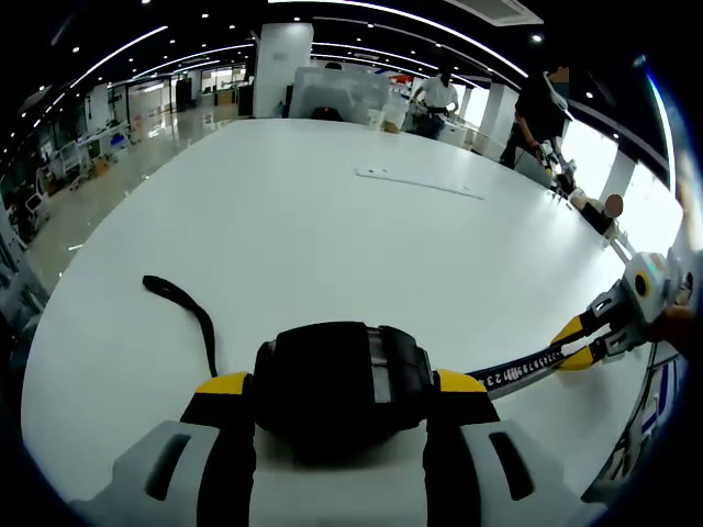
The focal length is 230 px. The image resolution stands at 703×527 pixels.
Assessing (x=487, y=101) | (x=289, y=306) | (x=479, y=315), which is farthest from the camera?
(x=487, y=101)

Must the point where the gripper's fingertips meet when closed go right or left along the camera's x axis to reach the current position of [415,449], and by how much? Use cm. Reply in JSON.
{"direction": "right", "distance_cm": 4.3}

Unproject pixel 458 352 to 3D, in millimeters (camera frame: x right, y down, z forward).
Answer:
(98, 74, 177)

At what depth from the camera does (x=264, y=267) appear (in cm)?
21.5

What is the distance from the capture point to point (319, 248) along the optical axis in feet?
0.805

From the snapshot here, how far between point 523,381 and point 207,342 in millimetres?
270

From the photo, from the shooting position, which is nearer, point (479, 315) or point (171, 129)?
point (479, 315)

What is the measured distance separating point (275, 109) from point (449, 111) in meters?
3.300

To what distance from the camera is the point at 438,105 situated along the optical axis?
214.4 centimetres

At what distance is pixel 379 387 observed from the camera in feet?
0.236

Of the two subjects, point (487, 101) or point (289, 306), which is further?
point (487, 101)

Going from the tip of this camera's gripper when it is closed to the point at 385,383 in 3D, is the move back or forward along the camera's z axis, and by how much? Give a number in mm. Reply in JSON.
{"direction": "back", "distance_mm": 42}

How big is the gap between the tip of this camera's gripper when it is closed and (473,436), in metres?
0.074

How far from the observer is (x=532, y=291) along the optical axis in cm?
25.3

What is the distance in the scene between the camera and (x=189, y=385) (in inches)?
4.79

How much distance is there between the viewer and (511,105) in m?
3.255

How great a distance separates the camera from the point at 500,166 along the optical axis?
0.923 m

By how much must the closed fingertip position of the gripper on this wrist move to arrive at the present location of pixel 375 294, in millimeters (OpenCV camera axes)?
(22, -35, 96)

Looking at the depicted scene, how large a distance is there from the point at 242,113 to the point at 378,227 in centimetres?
526.9

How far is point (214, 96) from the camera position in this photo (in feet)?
11.398

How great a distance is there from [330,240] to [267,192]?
0.142 metres

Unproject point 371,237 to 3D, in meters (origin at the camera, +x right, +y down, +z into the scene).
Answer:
(0.029, -0.037, 0.273)

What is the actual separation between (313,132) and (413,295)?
0.647 m

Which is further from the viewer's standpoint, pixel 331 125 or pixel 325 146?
pixel 331 125

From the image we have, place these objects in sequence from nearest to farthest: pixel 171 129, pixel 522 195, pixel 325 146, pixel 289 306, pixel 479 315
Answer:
pixel 289 306, pixel 479 315, pixel 325 146, pixel 522 195, pixel 171 129

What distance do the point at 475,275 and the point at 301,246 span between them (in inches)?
8.21

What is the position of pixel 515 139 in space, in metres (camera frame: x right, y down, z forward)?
(1.071, -0.819, 1.012)
